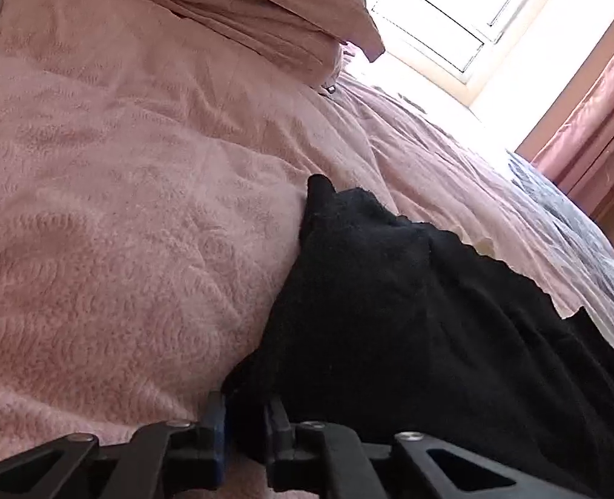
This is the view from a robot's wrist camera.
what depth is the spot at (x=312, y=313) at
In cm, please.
Approx. 19.3 cm
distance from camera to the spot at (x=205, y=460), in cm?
Approx. 9.0 cm
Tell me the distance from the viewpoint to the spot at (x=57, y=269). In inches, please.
Approx. 5.7 in
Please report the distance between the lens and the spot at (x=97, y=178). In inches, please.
Approx. 7.8 in
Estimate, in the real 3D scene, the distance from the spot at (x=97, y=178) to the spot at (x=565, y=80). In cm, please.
Approx. 234.5 cm
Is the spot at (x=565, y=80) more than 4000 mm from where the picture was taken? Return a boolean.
False
